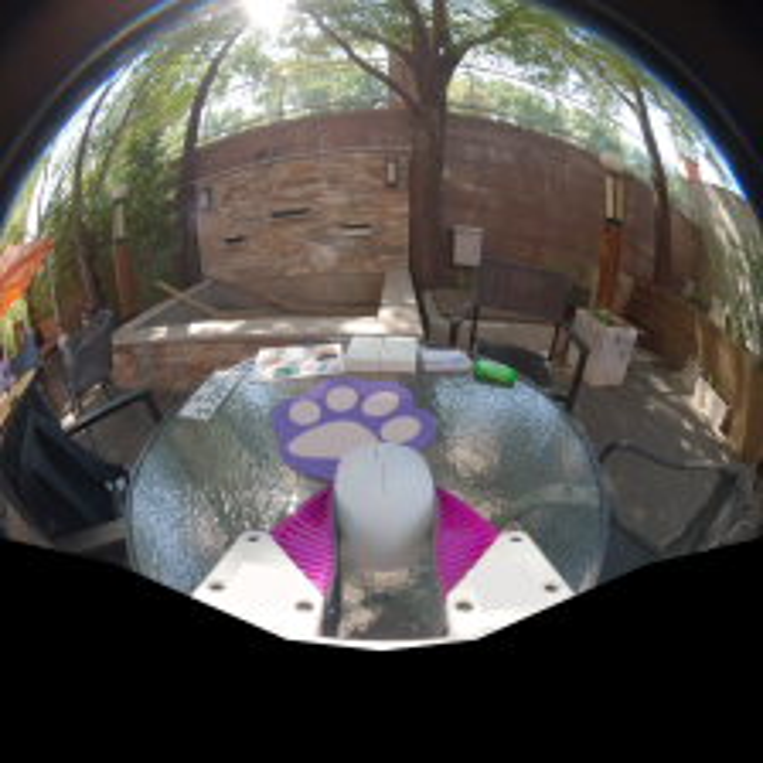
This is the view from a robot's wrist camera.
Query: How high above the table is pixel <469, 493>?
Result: 0.0 centimeters
